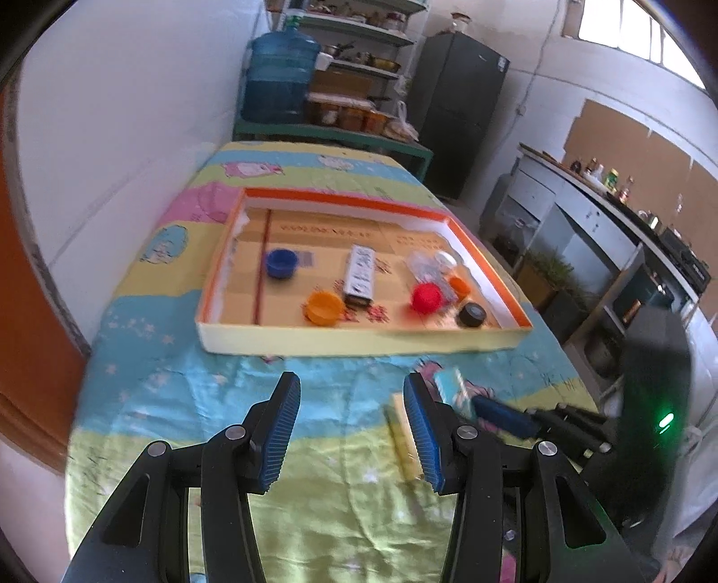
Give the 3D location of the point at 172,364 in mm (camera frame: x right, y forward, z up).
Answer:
(-129, 165, -41)

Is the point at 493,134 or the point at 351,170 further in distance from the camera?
the point at 493,134

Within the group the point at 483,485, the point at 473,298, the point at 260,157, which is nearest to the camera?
the point at 483,485

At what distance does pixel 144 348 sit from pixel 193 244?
13.9 cm

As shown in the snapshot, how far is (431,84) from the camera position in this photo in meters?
1.495

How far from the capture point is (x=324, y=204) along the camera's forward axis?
34.8 cm

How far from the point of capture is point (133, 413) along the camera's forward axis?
13.0 cm

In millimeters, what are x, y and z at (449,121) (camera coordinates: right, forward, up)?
(745, 1700, 1437)

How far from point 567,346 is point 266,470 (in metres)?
1.404

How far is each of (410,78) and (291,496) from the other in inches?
93.74

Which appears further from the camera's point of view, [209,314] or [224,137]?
[224,137]

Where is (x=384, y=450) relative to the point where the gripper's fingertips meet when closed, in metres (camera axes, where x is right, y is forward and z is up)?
(0.021, 0.032, -0.059)

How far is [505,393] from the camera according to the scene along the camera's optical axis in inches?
8.51

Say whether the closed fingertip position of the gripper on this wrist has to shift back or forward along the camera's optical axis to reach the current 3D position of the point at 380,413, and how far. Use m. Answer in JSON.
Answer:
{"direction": "forward", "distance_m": 0.051}

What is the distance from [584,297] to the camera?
101.2 cm

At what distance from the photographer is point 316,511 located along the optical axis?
12.5cm

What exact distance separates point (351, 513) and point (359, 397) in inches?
3.22

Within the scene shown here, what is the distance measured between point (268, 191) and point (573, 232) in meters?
1.638

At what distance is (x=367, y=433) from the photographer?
16.9 cm

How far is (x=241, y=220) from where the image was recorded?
29.6 cm

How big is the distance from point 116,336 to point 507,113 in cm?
267.2

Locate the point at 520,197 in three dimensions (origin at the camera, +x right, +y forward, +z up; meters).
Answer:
(0.925, 1.244, 0.611)

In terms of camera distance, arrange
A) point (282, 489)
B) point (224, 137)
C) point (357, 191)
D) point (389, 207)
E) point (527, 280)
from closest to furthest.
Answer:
point (282, 489)
point (389, 207)
point (357, 191)
point (224, 137)
point (527, 280)

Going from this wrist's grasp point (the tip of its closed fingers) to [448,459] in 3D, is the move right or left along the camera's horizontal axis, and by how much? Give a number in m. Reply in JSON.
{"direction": "right", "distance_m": 0.028}

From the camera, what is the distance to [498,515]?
43 millimetres

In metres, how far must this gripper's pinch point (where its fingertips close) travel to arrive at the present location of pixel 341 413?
0.058

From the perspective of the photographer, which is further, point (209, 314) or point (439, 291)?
point (439, 291)
